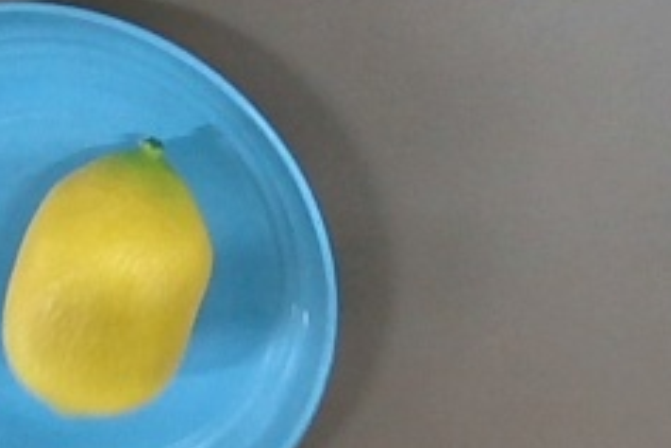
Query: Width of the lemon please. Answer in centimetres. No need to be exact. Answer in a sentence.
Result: That'd be about 6 centimeters.
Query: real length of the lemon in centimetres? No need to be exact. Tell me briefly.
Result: Around 9 centimeters long.
